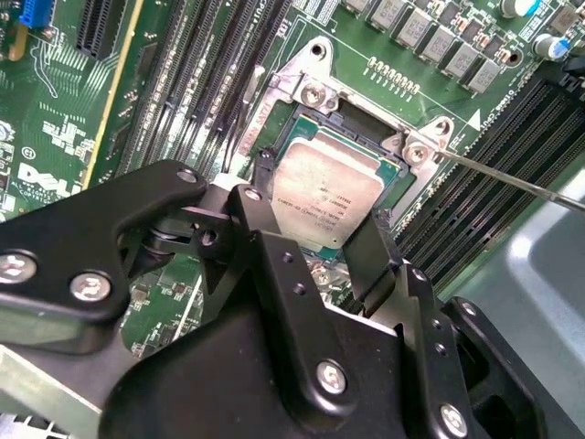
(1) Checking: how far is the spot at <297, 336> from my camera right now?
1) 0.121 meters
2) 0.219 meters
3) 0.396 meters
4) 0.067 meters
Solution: 4)
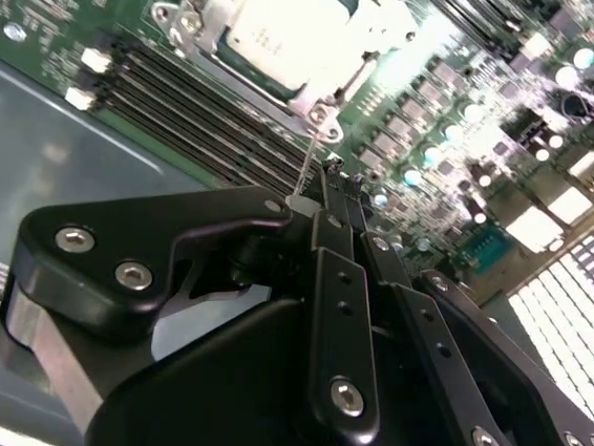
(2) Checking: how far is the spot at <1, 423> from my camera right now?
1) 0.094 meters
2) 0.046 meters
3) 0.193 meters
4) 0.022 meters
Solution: 1)
